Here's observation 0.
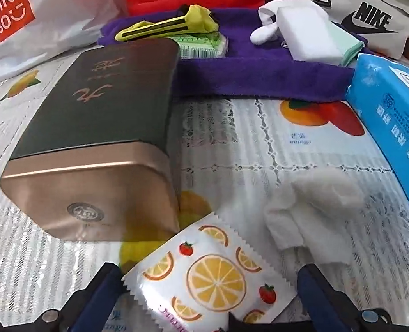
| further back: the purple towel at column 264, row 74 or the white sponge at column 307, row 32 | the white sponge |
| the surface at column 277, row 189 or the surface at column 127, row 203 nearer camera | the surface at column 127, row 203 |
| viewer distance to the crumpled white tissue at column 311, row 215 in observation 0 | 11.7 cm |
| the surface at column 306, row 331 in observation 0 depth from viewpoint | 8.4 cm |
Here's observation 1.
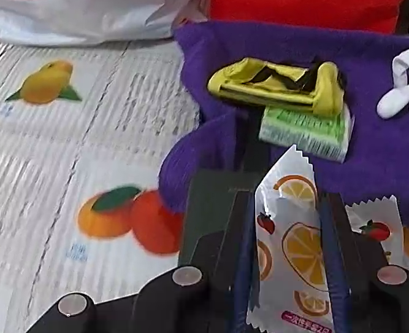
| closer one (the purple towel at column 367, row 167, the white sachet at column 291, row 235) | the white sachet |
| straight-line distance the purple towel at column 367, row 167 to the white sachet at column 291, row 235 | 20.2 cm |
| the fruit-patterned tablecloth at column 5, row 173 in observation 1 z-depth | 29.5 cm |
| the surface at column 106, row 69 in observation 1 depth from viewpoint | 37.1 cm |
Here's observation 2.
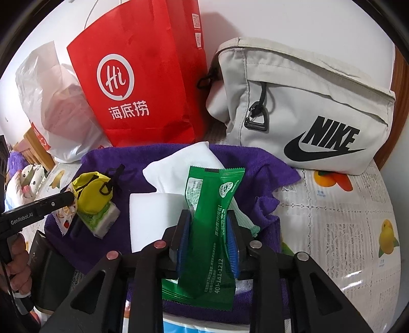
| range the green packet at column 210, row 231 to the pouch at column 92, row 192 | 17.2 cm |
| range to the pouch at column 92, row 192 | 17.1 cm |
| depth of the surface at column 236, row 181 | 12.9 cm |
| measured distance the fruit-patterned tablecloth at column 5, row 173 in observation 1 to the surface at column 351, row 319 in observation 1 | 30.3 cm |
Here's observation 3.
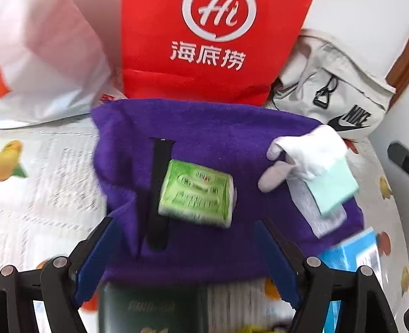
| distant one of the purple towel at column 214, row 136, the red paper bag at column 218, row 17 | the purple towel |
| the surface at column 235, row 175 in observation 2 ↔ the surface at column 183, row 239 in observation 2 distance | 7.2 cm |
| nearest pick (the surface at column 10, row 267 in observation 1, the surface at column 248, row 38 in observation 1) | the surface at column 10, row 267 in observation 1 |
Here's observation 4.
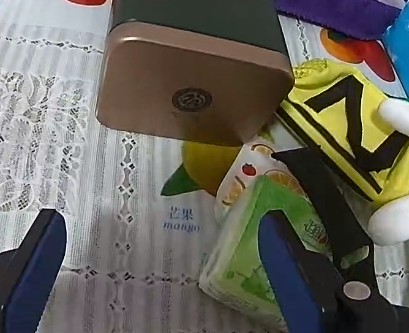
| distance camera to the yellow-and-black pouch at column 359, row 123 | 20.2 cm |
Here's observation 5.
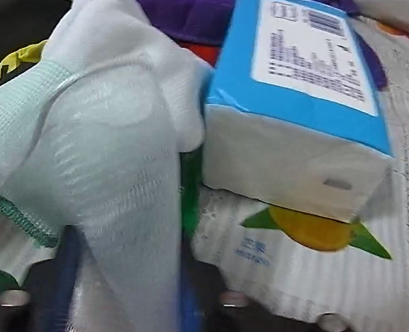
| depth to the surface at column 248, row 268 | 14.5 cm |
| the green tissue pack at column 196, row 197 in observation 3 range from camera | 19.4 cm |
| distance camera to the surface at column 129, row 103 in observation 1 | 34.7 cm |
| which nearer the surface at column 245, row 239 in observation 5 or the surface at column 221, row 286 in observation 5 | the surface at column 221, row 286 in observation 5 |
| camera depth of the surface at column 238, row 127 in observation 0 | 17.9 cm |
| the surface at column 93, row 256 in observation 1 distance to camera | 25.7 cm |
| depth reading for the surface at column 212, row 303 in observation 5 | 8.3 cm |
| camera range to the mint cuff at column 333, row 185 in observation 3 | 23.5 cm |
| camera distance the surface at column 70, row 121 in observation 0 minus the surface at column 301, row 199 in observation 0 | -2.9 cm |
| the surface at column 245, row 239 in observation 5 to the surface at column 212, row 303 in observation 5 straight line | 7.5 cm |
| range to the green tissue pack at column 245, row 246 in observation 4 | 14.5 cm |
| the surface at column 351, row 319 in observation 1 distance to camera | 6.8 cm |
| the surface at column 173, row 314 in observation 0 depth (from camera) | 9.2 cm |
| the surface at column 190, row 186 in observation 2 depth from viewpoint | 13.2 cm |
